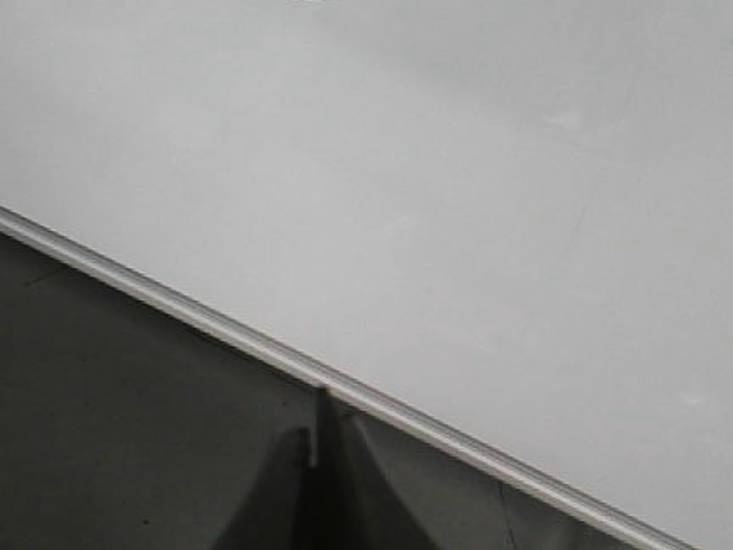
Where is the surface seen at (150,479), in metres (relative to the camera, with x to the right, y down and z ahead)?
(-0.290, 0.274, 1.111)

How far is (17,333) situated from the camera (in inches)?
45.79

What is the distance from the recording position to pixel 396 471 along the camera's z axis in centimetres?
115.3

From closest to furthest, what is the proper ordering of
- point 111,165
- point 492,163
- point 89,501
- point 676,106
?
point 676,106, point 492,163, point 111,165, point 89,501

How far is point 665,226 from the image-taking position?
0.380 m

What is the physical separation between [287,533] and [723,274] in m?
0.342

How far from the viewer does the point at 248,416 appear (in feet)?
3.781

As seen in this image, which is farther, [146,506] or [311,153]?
[146,506]

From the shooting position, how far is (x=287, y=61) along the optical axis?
0.396 m

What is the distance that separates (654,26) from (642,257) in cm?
10.3

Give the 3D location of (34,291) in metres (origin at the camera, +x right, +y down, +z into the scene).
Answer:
(-0.481, 0.024, 1.187)

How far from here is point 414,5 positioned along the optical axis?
365 mm

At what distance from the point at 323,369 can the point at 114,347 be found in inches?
30.13

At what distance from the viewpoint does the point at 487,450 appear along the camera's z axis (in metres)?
0.472

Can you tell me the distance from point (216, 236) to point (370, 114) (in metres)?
0.118

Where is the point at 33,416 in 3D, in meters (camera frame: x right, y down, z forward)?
(-0.457, 0.194, 1.124)

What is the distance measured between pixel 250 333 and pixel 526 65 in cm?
21.9

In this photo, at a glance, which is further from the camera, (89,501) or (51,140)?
(89,501)

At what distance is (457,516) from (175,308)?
763 millimetres

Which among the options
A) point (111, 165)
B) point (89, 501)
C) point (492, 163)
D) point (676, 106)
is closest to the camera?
point (676, 106)

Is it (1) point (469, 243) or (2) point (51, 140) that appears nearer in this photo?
(1) point (469, 243)

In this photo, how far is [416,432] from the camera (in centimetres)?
47.6

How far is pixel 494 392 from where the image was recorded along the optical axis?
17.78 inches
